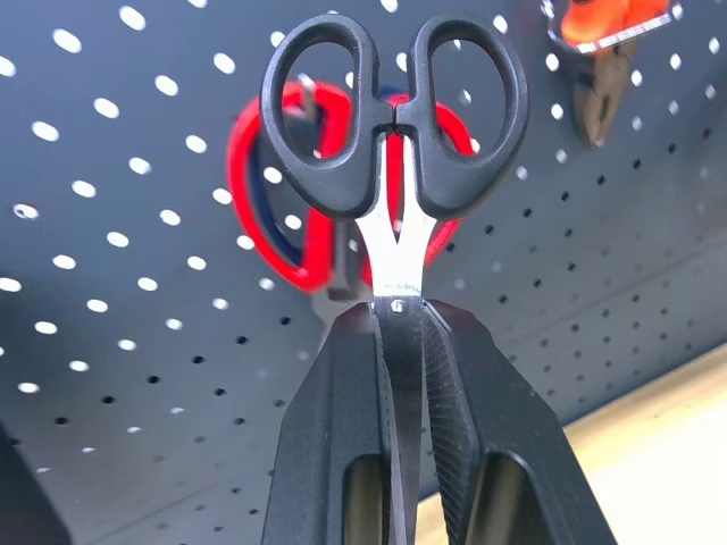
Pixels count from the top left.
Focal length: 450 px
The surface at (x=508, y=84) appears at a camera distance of 10 centimeters.
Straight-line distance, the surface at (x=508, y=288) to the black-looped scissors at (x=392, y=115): 18 centimeters.
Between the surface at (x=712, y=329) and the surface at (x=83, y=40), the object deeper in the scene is the surface at (x=712, y=329).
